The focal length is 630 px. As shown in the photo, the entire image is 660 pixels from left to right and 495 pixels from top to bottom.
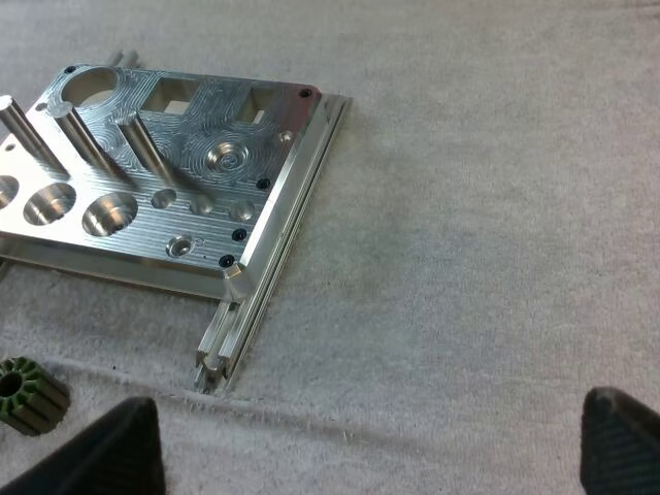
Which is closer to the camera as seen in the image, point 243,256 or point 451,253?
point 243,256

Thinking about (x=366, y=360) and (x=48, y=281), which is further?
(x=48, y=281)

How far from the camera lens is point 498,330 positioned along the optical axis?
0.415 m

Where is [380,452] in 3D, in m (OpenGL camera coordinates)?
(0.025, -0.118, -0.381)

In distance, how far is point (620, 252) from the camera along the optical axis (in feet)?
1.431

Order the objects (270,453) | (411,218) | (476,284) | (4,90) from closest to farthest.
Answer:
(270,453) < (476,284) < (411,218) < (4,90)

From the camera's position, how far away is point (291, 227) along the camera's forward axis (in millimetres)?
469

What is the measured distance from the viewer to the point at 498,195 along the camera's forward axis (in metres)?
0.478

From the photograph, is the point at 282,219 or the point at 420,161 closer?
the point at 282,219

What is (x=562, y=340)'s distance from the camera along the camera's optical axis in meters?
0.405

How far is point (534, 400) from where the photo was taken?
38.6 centimetres

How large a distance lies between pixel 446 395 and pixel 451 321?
5.3 cm

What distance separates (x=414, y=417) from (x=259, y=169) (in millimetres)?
205

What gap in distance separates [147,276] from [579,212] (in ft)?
1.023

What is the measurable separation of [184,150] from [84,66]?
0.150 m

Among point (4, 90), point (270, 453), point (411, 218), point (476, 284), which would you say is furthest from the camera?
point (4, 90)

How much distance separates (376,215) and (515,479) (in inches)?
8.42

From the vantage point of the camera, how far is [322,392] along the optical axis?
16.06 inches

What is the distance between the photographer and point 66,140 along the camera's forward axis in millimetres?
495

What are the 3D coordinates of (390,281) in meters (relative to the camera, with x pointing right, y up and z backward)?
(0.038, -0.017, -0.449)

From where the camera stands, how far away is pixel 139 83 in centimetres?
52.5

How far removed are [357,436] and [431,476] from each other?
50 millimetres

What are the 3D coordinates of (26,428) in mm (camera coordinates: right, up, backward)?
(-200, -110, -407)
